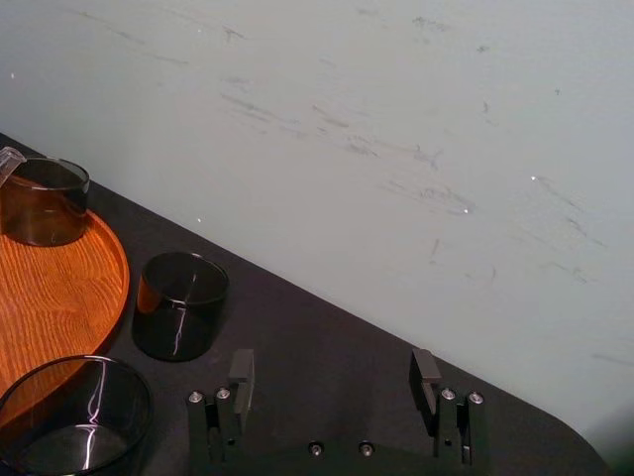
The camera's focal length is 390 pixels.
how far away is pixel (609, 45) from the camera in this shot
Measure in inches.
Maybe 12.0 in.

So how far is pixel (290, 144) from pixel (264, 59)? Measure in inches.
~3.4 in

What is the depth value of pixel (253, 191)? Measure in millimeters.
439 mm.

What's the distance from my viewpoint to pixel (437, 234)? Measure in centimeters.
It's roughly 39.3 cm from the lens.

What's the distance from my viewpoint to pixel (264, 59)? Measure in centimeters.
About 38.6 cm from the camera.

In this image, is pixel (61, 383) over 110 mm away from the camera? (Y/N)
Y

